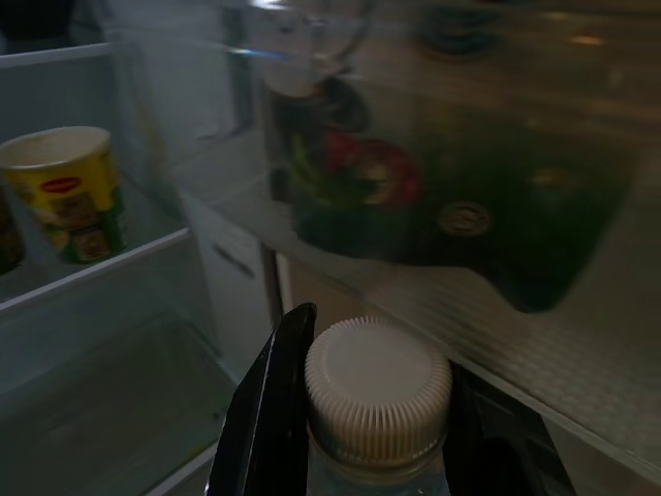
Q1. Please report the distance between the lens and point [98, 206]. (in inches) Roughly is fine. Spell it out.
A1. Fourteen inches.

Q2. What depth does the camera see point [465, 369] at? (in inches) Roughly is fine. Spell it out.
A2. Three inches.

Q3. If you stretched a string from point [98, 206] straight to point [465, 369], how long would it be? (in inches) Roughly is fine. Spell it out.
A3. Fourteen inches.

